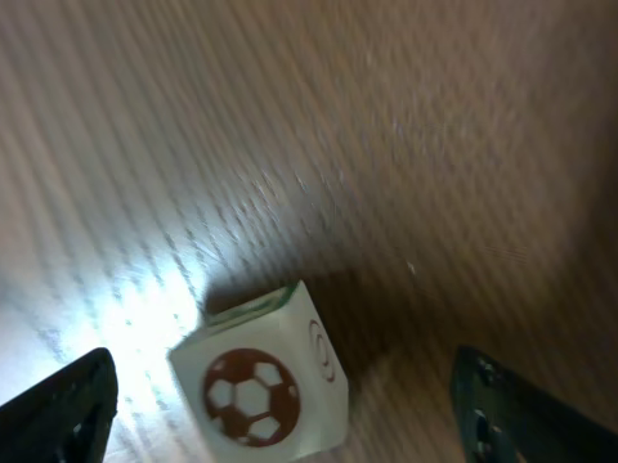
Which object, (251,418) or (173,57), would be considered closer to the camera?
(251,418)

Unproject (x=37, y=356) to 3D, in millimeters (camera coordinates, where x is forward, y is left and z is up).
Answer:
(124, 85, -40)

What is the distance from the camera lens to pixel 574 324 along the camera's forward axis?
0.108 meters

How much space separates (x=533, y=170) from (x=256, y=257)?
0.239ft

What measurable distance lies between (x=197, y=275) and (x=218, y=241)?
1.2cm

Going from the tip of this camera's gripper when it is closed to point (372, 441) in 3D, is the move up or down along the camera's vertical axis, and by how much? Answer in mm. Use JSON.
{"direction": "down", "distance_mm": 23}

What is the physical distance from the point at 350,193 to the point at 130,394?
88 mm

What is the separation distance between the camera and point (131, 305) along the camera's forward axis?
0.391 ft

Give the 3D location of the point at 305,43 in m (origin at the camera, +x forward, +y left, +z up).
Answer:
(0.108, 0.001, 0.049)

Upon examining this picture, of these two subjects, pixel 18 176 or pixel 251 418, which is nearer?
pixel 251 418

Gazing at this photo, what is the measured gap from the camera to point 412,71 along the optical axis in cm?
10.6

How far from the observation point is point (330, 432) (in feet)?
0.272

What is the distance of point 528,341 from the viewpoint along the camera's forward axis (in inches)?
4.29

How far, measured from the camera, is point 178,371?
8.4 centimetres

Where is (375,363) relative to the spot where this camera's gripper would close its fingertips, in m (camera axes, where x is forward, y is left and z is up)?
(0.019, -0.025, -0.001)

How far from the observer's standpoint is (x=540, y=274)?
107 millimetres

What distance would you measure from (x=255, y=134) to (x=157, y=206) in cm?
3.5

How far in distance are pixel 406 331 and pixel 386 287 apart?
0.013m

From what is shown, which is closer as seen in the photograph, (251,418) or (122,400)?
(251,418)

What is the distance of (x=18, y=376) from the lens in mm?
126

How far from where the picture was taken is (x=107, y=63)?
0.114 m

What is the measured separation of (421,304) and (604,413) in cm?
5.1

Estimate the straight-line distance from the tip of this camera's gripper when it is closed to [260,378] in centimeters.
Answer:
1.3

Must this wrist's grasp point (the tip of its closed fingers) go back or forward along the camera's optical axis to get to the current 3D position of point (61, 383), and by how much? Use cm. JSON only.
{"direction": "back", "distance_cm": 2.0}

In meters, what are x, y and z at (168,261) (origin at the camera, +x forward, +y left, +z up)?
(0.117, 0.040, -0.009)
